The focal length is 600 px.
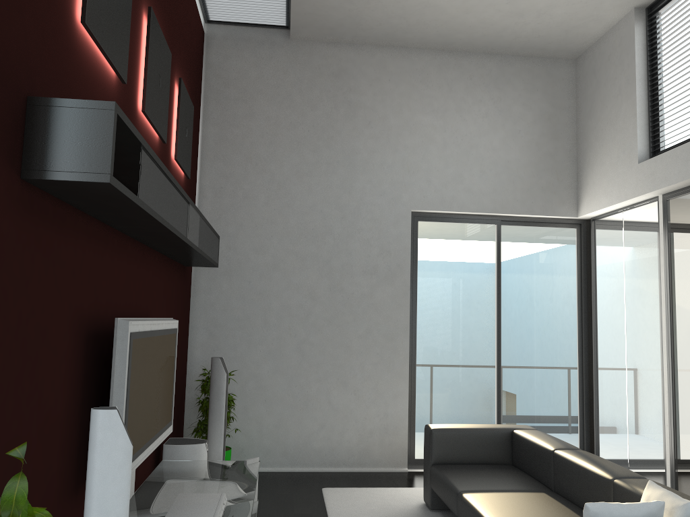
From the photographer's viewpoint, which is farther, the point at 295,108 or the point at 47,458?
the point at 295,108

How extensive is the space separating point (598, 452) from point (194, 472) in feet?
14.0

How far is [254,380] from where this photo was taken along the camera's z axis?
602 cm

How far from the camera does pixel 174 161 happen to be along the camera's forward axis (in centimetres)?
493

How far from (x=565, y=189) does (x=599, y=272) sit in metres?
0.97

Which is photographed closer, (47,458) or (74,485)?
(47,458)

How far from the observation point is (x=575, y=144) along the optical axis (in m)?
6.62

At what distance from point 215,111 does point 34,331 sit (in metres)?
4.38

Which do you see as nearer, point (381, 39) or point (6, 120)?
point (6, 120)

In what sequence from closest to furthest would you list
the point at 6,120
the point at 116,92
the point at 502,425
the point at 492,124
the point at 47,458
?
the point at 6,120, the point at 47,458, the point at 116,92, the point at 502,425, the point at 492,124

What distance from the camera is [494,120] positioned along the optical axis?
655 cm

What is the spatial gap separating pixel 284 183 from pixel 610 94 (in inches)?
134

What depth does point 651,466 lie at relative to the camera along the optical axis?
535cm

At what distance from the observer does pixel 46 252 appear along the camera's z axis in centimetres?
236

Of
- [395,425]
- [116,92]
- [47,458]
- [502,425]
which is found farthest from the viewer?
[395,425]

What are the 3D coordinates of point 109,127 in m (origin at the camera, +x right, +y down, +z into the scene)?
(-0.85, -0.47, 2.15)

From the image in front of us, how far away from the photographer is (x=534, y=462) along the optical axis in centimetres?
443

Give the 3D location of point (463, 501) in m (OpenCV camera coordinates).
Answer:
(0.77, 1.59, 3.90)

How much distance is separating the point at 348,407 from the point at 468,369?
1.35m

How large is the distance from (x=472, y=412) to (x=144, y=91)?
179 inches

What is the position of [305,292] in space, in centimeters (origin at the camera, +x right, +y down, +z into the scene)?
(-41, 35, 616)

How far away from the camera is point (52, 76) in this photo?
236 centimetres

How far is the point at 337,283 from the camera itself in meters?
6.20
